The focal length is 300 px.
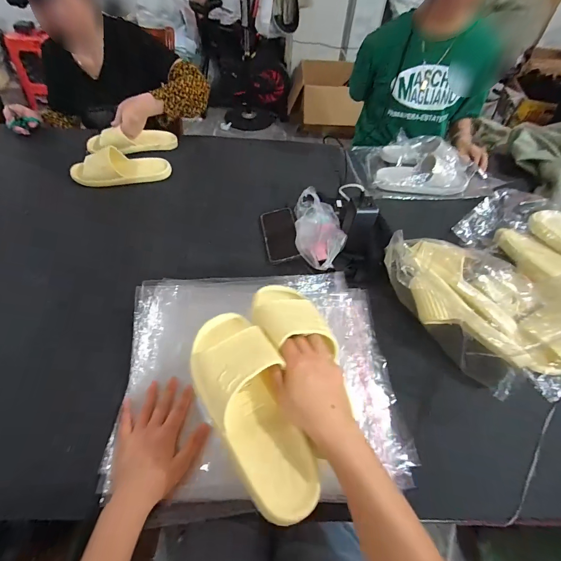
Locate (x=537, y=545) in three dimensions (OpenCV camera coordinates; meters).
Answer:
(0.682, 0.705, 0.803)

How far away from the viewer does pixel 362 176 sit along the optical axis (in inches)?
34.78

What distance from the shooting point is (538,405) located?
57.8cm

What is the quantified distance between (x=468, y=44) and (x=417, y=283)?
32.27 inches

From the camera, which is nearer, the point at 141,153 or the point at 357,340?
the point at 357,340

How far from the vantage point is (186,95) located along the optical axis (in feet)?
3.198

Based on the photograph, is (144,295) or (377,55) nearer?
(144,295)

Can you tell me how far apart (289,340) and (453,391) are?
0.324m

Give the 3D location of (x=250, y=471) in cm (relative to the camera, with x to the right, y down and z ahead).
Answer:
(-3.2, 20.4, 32.2)

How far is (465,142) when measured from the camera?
1005 mm

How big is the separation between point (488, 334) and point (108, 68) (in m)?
1.330

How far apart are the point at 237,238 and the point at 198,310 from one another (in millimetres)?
303

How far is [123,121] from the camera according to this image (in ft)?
2.881

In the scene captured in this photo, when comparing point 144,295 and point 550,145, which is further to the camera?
point 550,145

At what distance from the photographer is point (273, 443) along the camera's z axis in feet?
1.129

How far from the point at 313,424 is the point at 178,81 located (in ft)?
3.494

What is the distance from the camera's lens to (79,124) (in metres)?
1.186

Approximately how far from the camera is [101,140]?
863 millimetres

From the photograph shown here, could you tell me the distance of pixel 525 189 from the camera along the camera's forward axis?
0.957 meters

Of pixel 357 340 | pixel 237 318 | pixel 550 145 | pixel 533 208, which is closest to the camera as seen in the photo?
pixel 237 318

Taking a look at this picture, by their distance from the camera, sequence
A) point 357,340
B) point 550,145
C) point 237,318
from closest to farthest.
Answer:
1. point 237,318
2. point 357,340
3. point 550,145

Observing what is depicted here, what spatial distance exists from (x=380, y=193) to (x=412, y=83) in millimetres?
438

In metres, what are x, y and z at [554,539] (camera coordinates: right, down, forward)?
(0.701, 0.662, 0.772)
